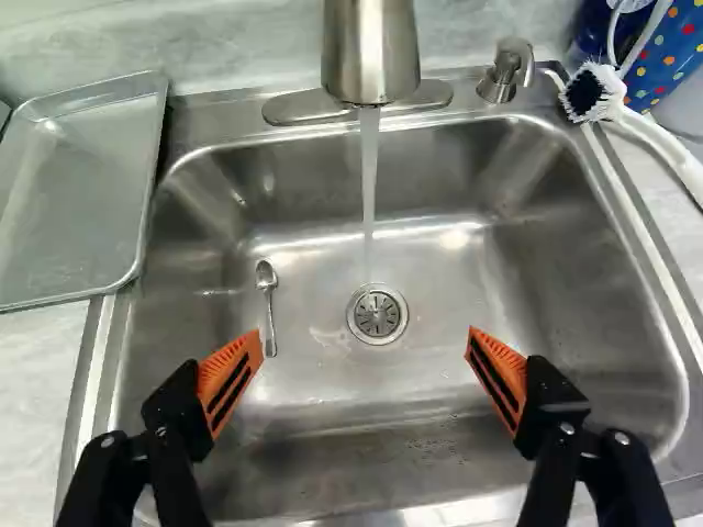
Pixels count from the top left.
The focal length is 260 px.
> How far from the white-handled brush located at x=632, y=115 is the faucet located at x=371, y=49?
15.1 inches
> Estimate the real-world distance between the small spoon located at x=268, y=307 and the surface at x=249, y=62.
14.8 inches
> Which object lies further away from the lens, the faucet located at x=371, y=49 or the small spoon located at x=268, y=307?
The small spoon
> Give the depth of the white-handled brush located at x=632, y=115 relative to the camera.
12.0 inches
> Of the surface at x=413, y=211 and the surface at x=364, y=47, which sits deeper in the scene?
The surface at x=413, y=211
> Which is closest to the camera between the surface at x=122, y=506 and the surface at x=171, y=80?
The surface at x=122, y=506
